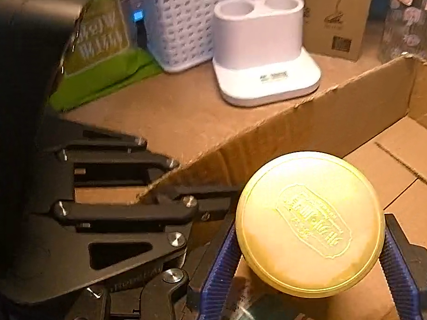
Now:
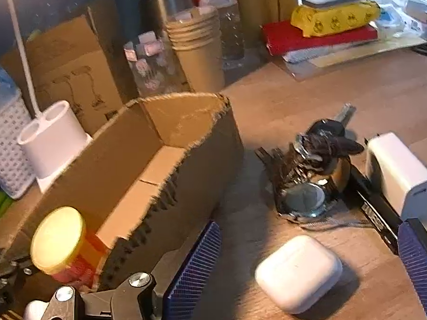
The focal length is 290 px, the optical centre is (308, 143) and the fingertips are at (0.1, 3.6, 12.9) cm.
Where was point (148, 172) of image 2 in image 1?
[388, 140]
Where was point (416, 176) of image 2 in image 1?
out of view
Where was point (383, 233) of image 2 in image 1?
out of view
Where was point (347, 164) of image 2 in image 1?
out of view
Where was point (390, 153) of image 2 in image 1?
out of view
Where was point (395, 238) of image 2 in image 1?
out of view
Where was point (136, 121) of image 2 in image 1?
[402, 77]
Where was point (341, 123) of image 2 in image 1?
out of view
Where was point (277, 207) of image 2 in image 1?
out of view
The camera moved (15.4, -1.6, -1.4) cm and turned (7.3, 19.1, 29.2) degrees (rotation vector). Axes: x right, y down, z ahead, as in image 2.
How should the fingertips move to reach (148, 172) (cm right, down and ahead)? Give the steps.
In image 1: (388, 140)
Lens distortion: too large to triangulate
Depth ≈ 27.0 cm
Right of the camera ≈ -16.9 cm
Down from the camera ≈ 3.0 cm
From the fingertips = (right, down, depth) − fingertips = (-16.9, 3.0, 27.0) − (0.1, 3.6, 12.9) = (-17.0, -0.6, 14.1) cm
Between the fingers? no
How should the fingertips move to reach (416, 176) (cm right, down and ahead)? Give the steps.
In image 1: out of view, so can't triangulate
Depth ≈ 19.2 cm
Right of the camera ≈ 7.6 cm
Down from the camera ≈ 2.3 cm
From the fingertips = (right, down, depth) − fingertips = (7.6, 2.3, 19.2) − (0.1, 3.6, 12.9) = (7.5, -1.3, 6.3) cm
Between the fingers? no
